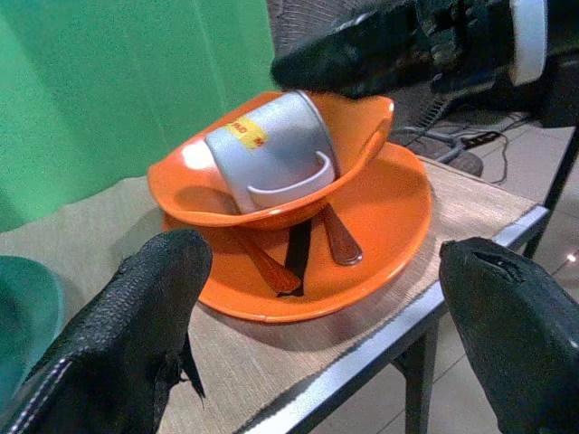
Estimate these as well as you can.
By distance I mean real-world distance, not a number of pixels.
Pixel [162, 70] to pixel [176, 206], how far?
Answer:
around 193 mm
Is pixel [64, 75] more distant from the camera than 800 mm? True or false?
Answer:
false
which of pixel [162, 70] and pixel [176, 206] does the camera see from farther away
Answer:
pixel [162, 70]
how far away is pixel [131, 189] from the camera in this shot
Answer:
around 385 mm
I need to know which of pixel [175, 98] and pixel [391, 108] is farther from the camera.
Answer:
pixel [175, 98]
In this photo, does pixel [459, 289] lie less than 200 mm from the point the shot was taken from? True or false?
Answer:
true
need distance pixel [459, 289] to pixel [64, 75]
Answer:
around 380 mm
